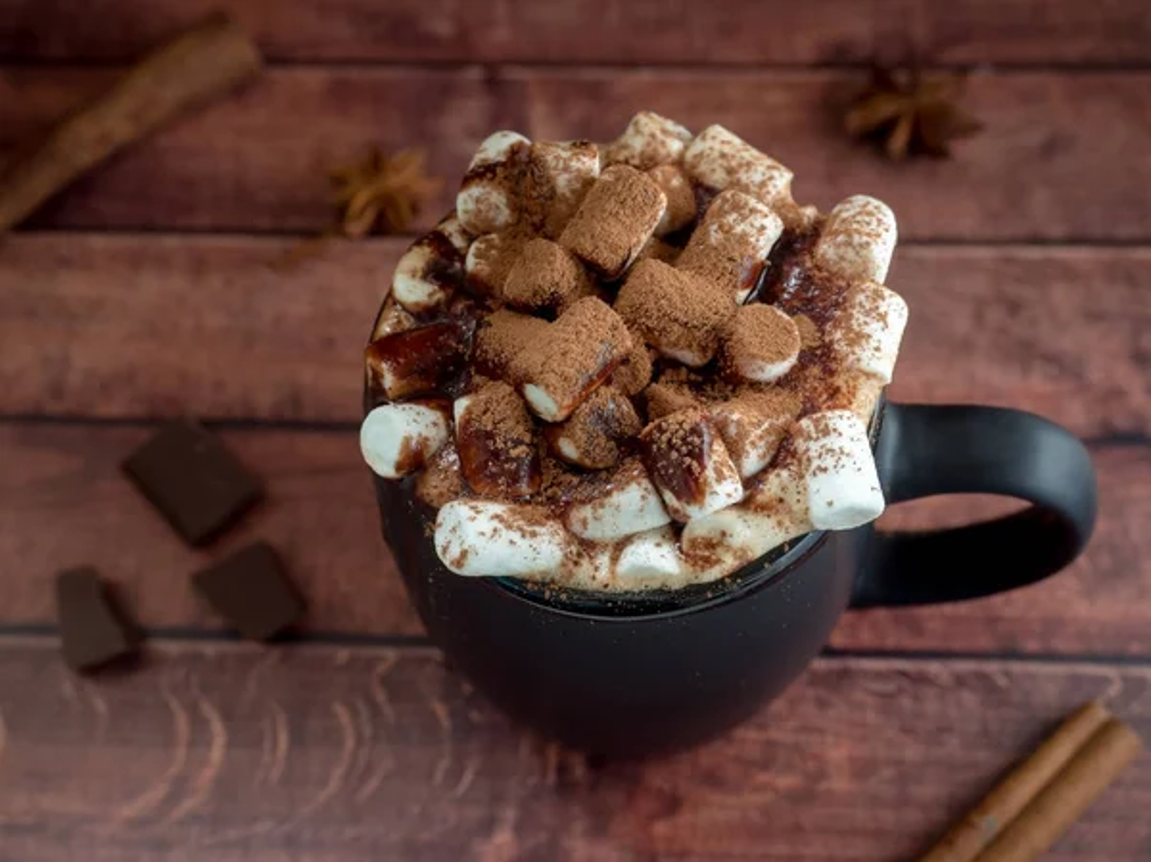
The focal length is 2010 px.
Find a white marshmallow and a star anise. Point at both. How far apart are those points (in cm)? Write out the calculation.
White marshmallow: at (499, 540), depth ≈ 31.5 cm
Star anise: at (910, 112), depth ≈ 48.0 cm
Difference across the image ≈ 13.1 cm
Depth difference = 48.0 − 31.5 = 16.5 cm
Distance = √(difference across the image² + depth difference²) = √(13.1² + 16.5²) = 21.1 cm
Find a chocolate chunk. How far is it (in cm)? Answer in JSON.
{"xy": [192, 480], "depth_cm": 44.5}
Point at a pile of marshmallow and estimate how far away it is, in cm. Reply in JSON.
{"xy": [630, 319], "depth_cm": 32.6}
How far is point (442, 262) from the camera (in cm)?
34.7
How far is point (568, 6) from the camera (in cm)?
50.6
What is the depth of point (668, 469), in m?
0.307
